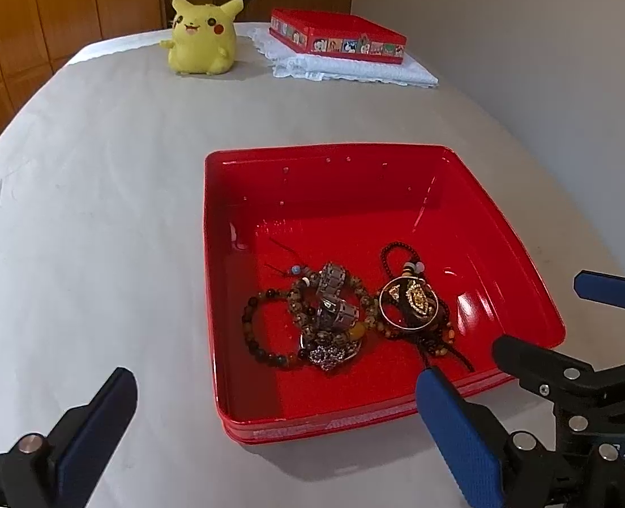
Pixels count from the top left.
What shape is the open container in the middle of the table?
Roughly square with rounded corners
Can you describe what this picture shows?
An open red container of bracelets and other jewellery sits on a pale-covered table between gripper jaws, with a yellow plush toy and a red lid-like object on a white cloth behind it.
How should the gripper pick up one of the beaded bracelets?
Pinch one strand gently and lift slowly so it doesn't snag on the other pieces.
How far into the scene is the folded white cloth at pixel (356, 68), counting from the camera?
60.6 centimeters
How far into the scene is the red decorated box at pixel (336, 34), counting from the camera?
59.5 centimeters
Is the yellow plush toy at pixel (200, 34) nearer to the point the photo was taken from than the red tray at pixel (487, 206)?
nope
